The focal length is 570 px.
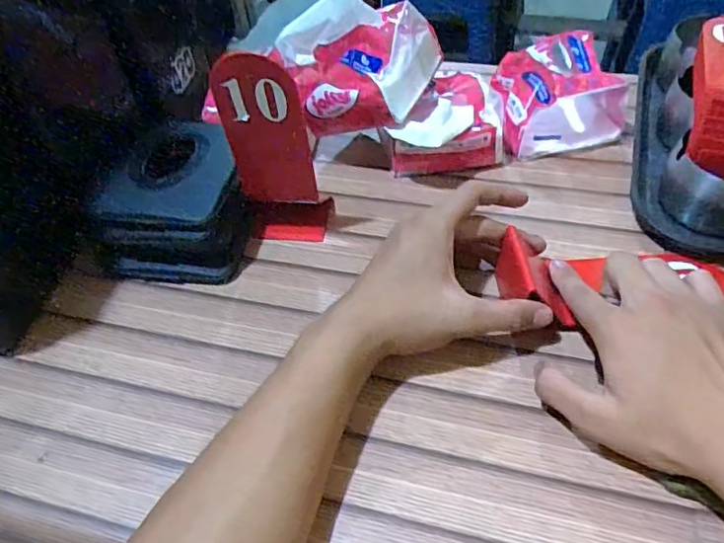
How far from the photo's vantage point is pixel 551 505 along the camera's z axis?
32.0 centimetres

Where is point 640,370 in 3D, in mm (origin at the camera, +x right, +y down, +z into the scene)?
(152, 54, 309)

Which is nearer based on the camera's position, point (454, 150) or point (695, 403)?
point (695, 403)

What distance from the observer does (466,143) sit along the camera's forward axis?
48.0cm

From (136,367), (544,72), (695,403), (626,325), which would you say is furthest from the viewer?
(544,72)

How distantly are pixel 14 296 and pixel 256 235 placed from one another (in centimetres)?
18.2

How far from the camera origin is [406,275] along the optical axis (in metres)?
0.352

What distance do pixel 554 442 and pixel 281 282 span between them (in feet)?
0.736

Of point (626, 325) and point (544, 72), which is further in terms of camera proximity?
point (544, 72)

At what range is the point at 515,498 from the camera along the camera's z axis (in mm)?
322

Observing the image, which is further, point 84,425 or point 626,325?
point 84,425

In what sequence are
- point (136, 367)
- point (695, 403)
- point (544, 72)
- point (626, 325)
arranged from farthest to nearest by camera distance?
point (544, 72) > point (136, 367) > point (626, 325) > point (695, 403)

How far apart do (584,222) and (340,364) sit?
0.835 ft

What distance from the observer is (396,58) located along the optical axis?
457 millimetres

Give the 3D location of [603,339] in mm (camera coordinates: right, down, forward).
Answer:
(140, 39, 329)

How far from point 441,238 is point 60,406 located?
10.73 inches

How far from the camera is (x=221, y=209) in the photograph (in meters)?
0.445

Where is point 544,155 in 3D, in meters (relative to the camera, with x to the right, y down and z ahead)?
(0.167, -0.106, 0.515)

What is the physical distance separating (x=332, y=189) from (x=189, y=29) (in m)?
0.251

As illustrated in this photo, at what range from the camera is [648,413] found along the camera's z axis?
298 mm

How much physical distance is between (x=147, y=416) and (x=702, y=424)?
32.8cm

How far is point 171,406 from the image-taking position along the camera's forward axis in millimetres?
383

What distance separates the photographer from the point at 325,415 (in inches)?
12.09
